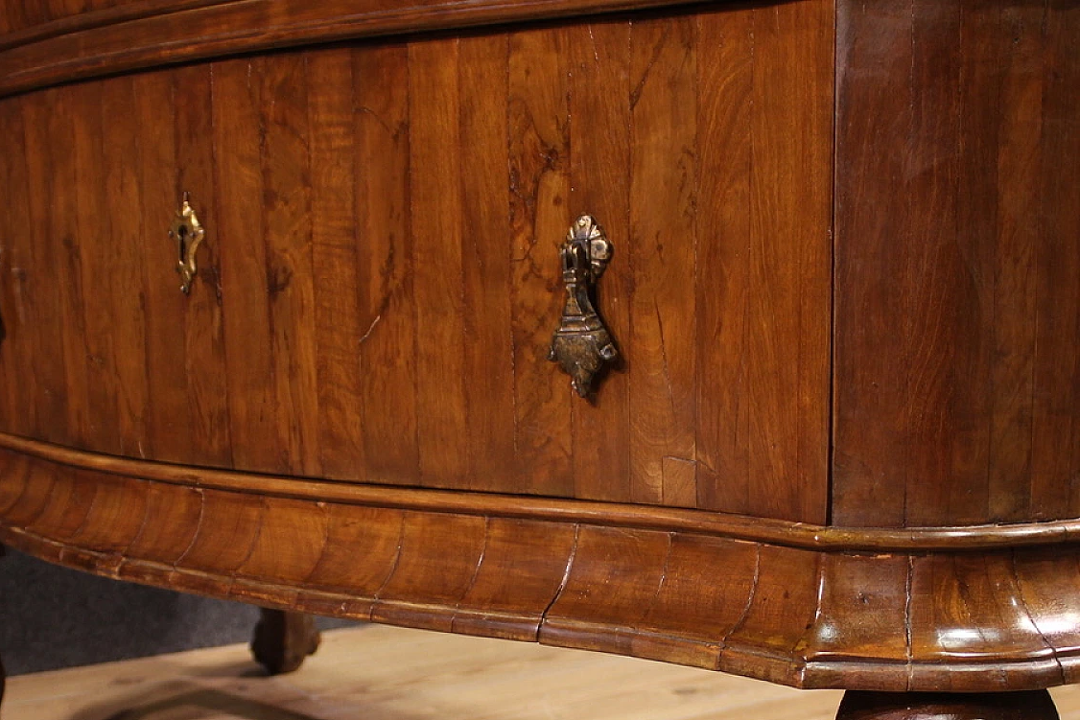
Q: The brass drop handle located at (580, 310): how long?
A. 0.20 m B. 0.10 m C. 0.05 m
A: B
Q: Camera-to-brass drop handle located at (580, 310) range?
A. 0.51 m B. 2.19 m C. 1.35 m D. 0.83 m
A: C
